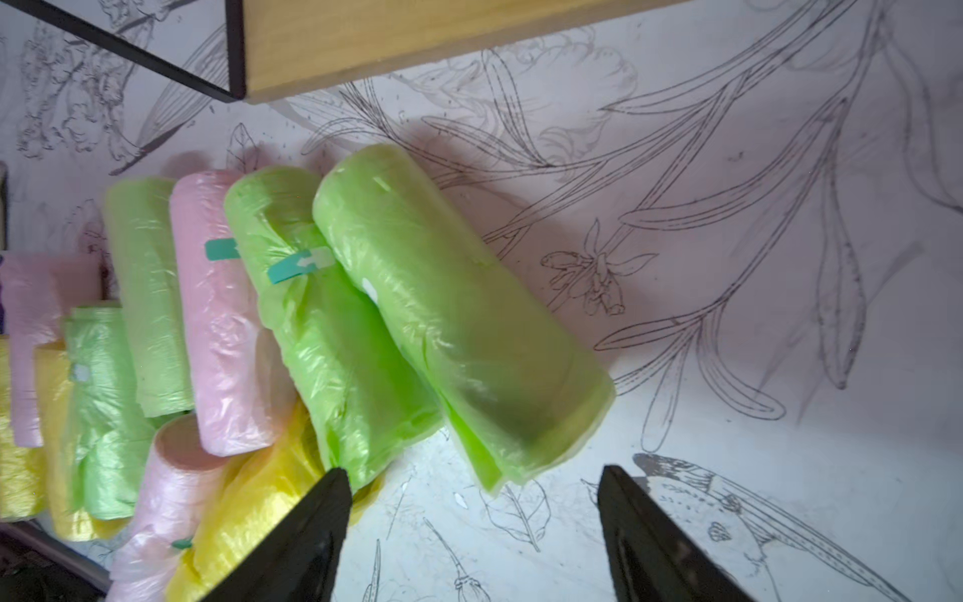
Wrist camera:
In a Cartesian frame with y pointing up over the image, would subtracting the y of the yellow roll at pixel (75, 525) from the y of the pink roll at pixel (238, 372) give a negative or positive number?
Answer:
positive
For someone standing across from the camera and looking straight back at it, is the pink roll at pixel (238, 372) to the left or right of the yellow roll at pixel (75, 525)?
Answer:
left
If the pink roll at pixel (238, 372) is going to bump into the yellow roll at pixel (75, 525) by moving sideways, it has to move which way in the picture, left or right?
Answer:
left
